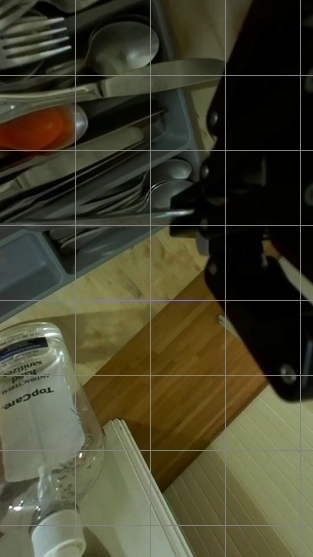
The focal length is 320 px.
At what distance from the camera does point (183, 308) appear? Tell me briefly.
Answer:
1.70 meters, roughly.
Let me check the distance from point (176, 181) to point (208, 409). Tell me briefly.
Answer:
Roughly 2.13 meters in a straight line.
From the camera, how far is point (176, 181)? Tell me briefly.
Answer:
0.35 meters from the camera.
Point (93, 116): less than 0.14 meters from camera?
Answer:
No
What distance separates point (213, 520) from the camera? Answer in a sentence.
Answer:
The camera is 2.06 meters from point (213, 520).
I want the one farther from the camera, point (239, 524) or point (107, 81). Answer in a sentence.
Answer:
Point (239, 524) is farther.
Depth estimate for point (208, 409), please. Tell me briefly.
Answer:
Maybe 2.19 meters.
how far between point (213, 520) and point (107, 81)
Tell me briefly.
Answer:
Around 2.52 meters.
